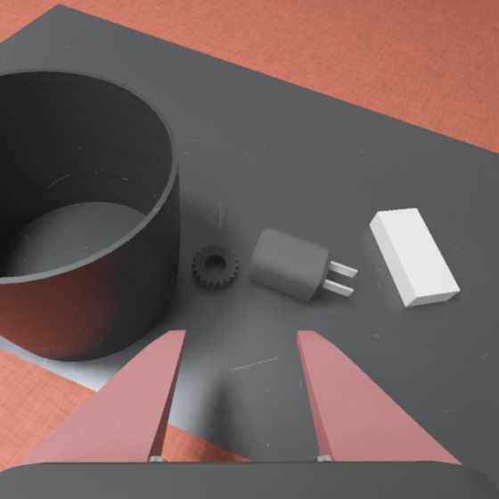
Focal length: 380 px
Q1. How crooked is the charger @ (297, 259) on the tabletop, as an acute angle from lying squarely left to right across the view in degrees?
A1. 20

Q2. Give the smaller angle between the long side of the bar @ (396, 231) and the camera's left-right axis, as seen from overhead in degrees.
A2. 79

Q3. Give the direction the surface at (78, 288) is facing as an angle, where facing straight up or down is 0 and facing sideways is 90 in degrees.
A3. 90

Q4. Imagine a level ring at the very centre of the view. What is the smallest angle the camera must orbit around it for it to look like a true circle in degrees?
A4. 33

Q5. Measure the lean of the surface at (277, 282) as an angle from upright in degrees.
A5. 0

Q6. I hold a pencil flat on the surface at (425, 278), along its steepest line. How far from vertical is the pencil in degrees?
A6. 90

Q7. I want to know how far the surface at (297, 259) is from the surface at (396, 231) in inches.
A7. 3

